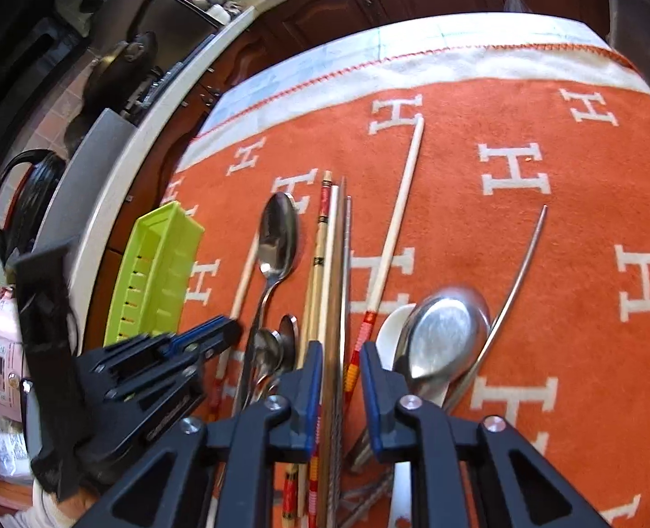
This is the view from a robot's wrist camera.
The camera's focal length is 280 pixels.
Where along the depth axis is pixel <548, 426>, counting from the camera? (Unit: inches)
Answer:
I'd say 3.3 inches.
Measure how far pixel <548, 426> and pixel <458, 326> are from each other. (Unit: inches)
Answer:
It comes to 3.0 inches.
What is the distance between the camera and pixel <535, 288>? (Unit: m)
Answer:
About 0.114 metres from the camera.
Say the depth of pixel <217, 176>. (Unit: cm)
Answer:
Around 31.6 centimetres.
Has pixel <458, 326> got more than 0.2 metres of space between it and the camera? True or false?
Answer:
False
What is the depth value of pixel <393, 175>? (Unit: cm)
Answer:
Depth: 18.4 centimetres.
